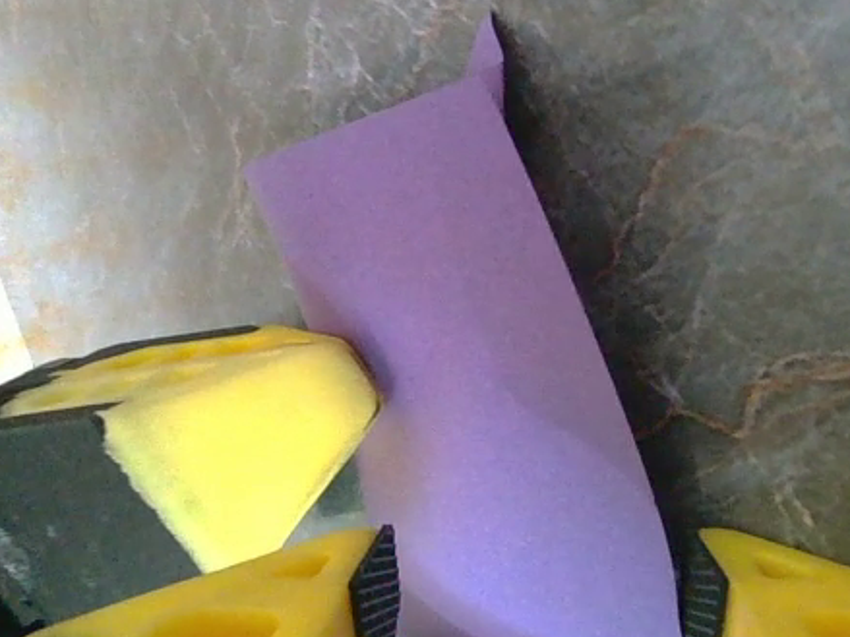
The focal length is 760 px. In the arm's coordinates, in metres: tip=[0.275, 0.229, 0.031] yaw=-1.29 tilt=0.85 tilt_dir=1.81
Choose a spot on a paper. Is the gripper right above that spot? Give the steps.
Paper: pixel (494, 384)
Going straight down, the gripper lands at: (600, 526)
Offset right in the image: about -0.020 m
Offset up in the image: about 0.012 m
Image right, in the arm's axes = (cos(yaw), sin(yaw)) = (cos(-1.29), sin(-1.29)) = (0.277, -0.961)
Image up, in the arm's axes = (-sin(yaw), cos(yaw)) = (0.961, 0.277)
Move = offset right * image right + offset up * image up = -0.020 * (0.277, -0.961) + 0.012 * (0.961, 0.277) = (0.006, 0.023) m
Goal = tip + move = (0.275, 0.229) + (0.006, 0.023) = (0.281, 0.252) m
Distance to move = sqrt(0.006^2 + 0.023^2) = 0.024 m
Lined up (within 0.02 m)? 0.024 >= 0.02, so no
